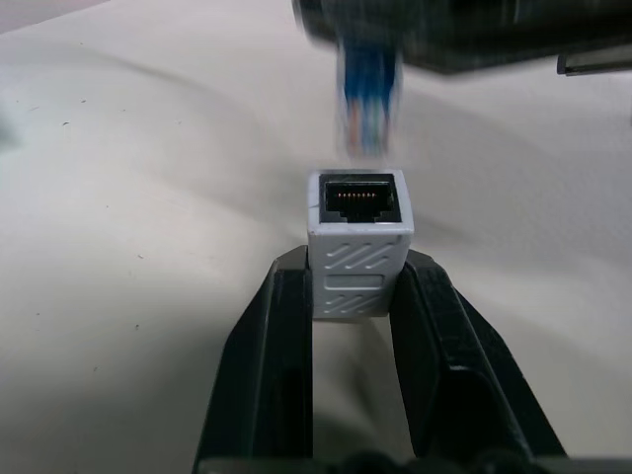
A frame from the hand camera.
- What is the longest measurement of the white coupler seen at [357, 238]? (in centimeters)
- ~3.6 cm
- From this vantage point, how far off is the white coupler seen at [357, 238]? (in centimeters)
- ~7.8 cm
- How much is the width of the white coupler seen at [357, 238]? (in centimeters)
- ~2.1 cm
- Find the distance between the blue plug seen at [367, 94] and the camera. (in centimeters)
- ~7.4 cm
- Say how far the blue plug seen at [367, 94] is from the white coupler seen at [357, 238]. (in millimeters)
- ~28 mm
